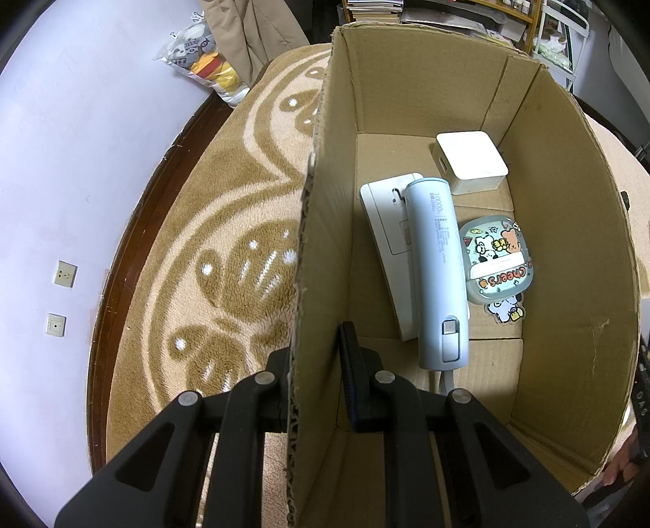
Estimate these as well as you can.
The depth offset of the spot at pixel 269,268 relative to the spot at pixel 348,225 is 5.3 cm.
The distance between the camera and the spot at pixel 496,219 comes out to 13.4 cm.
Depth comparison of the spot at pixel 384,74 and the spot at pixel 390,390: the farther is the spot at pixel 384,74.
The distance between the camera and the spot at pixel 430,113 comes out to 15.6 cm.
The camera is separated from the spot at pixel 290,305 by 18.4 cm.
